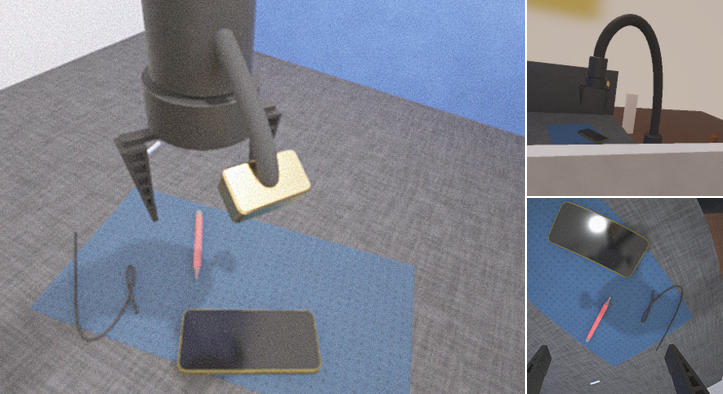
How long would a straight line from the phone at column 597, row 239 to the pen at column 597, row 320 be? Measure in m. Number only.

0.146

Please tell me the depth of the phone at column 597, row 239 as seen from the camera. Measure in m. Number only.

0.207

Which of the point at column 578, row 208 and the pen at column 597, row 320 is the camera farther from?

pen at column 597, row 320

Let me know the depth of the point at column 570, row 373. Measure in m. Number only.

0.351

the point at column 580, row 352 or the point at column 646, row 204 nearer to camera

point at column 646, row 204

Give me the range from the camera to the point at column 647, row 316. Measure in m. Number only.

0.285

